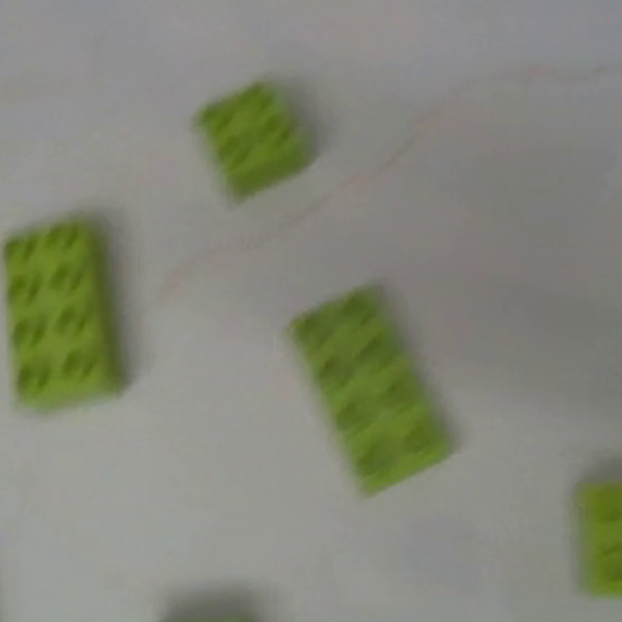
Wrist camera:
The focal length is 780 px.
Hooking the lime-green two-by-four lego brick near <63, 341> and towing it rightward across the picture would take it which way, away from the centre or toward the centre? Toward the centre
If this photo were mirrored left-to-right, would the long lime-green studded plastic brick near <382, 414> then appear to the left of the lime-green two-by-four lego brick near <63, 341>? Yes
